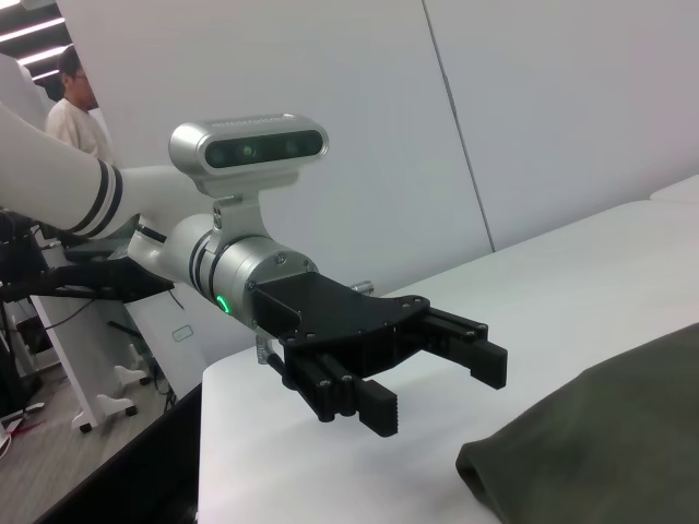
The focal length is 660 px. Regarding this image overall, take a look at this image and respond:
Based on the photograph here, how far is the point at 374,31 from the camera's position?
2.551ft

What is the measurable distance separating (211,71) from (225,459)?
43.0cm

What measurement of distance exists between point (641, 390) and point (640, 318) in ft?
0.454

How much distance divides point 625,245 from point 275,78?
1.398 ft

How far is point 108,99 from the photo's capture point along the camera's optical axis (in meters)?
0.720

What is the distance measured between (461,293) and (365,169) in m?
0.194

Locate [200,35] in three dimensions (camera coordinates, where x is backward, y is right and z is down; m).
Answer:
(-0.731, -0.171, -0.251)

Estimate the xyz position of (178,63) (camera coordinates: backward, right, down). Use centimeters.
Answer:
(-73.0, -19.4, -22.0)

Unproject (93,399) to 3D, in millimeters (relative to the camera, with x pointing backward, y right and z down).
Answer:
(-3025, -1190, 612)

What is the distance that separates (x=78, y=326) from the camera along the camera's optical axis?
3.125 meters

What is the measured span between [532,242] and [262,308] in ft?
1.545

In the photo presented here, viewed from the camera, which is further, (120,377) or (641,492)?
(120,377)

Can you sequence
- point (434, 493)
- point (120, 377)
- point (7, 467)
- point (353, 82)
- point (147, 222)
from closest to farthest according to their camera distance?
point (434, 493)
point (147, 222)
point (353, 82)
point (7, 467)
point (120, 377)

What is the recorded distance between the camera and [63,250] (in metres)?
1.823

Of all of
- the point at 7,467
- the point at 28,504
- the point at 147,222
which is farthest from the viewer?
the point at 7,467

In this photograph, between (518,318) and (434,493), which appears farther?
(518,318)

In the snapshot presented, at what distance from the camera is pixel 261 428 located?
1.827 ft

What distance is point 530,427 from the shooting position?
40.2cm

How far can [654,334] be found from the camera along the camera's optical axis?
491 millimetres

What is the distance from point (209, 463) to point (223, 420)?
0.080 meters

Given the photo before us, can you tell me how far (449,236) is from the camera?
2.779 ft

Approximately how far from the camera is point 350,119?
31.02 inches
